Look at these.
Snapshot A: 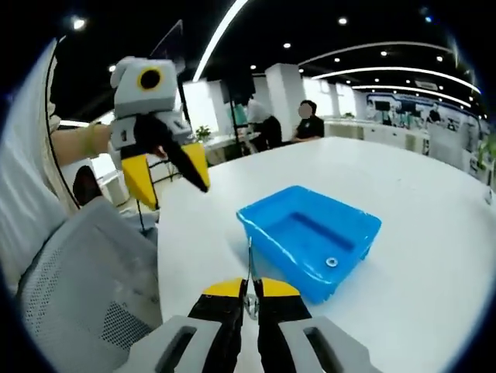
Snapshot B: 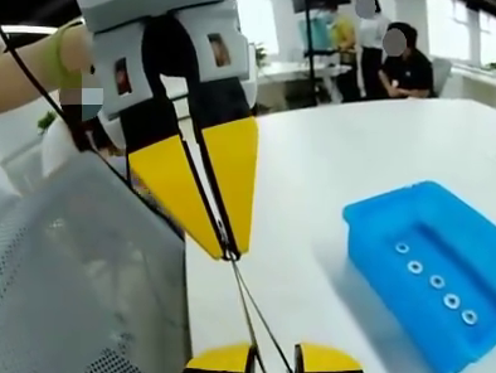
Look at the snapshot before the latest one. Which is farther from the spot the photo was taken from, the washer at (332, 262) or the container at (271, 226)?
The container.
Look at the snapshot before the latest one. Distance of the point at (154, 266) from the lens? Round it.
9 in.
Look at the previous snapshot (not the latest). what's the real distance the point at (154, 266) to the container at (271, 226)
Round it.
9 in.
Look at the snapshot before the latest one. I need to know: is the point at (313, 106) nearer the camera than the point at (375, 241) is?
No.
